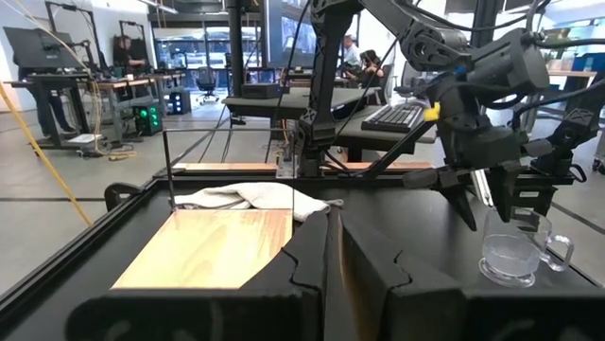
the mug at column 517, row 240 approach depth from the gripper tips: 24.6 cm
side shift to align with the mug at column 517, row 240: 26.6 cm right
